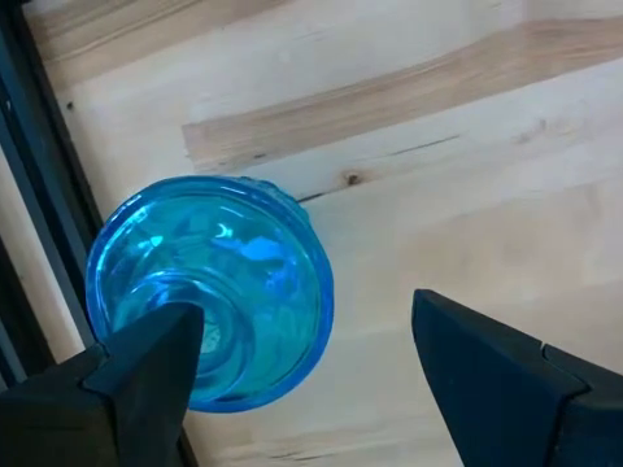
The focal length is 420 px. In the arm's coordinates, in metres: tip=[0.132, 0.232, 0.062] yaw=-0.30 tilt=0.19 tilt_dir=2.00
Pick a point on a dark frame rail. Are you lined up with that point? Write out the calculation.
Dark frame rail: pixel (36, 177)
Going straight down, the gripper lands at: (316, 293)
Offset right in the image ≈ -0.123 m
Offset up in the image ≈ 0.030 m
Image right, in the arm's axes = (cos(yaw), sin(yaw)) = (cos(-0.30), sin(-0.30)) = (0.955, -0.296)
Image up, in the arm's axes = (-sin(yaw), cos(yaw)) = (0.296, 0.955)
Move = offset right × image right + offset up × image up = -0.123 × (0.955, -0.296) + 0.030 × (0.296, 0.955) = (-0.109, 0.065) m
Goal = tip + move = (0.132, 0.232) + (-0.109, 0.065) = (0.023, 0.297) m
Distance to move = √((-0.109)² + 0.065²) = 0.127 m
Lined up (within 0.02 m)? 0.127 ≥ 0.02, so no
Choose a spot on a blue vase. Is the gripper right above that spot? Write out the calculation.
Blue vase: pixel (210, 293)
Going straight down, the gripper lands at: (316, 293)
Offset right in the image ≈ -0.028 m
Offset up in the image ≈ 0.003 m
Image right, in the arm's axes = (cos(yaw), sin(yaw)) = (cos(-0.30), sin(-0.30)) = (0.955, -0.296)
Image up, in the arm's axes = (-sin(yaw), cos(yaw)) = (0.296, 0.955)
Move = offset right × image right + offset up × image up = -0.028 × (0.955, -0.296) + 0.003 × (0.296, 0.955) = (-0.026, 0.011) m
Goal = tip + move = (0.132, 0.232) + (-0.026, 0.011) = (0.106, 0.243) m
Distance to move = √((-0.026)² + 0.011²) = 0.028 m
Lined up (within 0.02 m)? 0.028 ≥ 0.02, so no
